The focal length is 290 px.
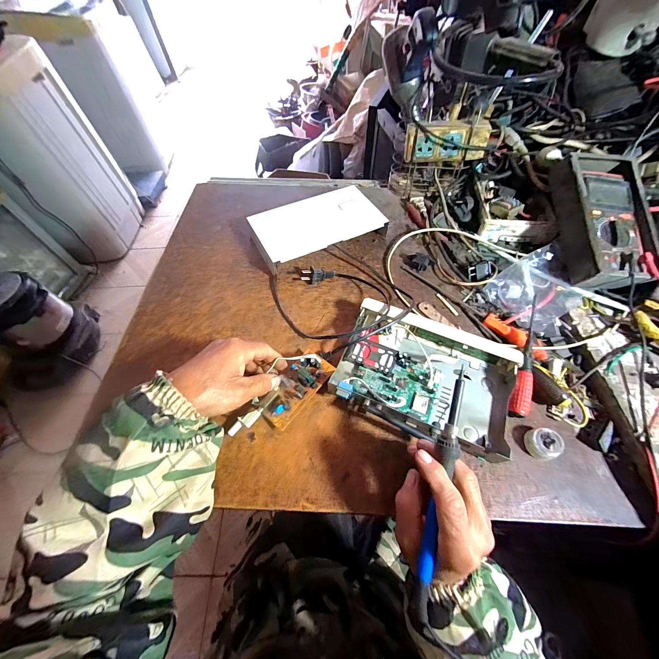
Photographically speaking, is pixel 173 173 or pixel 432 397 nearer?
pixel 432 397

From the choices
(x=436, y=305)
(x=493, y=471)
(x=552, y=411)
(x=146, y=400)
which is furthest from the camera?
(x=436, y=305)

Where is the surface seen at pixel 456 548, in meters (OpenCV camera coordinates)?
(0.104, 0.179, 0.237)

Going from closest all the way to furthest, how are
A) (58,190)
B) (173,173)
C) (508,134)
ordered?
(508,134) → (58,190) → (173,173)

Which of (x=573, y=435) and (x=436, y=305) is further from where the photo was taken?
(x=436, y=305)

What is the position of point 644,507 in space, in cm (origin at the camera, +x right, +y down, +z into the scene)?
(34.4, 19.4, 31.7)

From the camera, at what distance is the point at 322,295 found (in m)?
0.474

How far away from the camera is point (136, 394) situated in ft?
0.888

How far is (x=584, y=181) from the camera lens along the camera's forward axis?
0.454m

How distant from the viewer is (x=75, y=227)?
57.46 inches

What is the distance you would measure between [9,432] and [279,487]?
1.487 m

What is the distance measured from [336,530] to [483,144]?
2.397 feet

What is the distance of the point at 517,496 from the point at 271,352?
0.327m

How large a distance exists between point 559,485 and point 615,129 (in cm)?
68.2

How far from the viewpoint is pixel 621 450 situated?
1.146 feet

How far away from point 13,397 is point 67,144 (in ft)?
3.792

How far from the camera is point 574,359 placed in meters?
0.407

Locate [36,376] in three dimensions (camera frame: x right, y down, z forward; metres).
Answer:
(-1.186, 0.189, 1.176)

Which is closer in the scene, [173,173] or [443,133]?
[443,133]

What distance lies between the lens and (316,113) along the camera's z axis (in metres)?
2.294

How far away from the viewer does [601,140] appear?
57.9 centimetres

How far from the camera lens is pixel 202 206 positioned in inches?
23.22

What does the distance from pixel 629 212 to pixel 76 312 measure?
1.803 metres
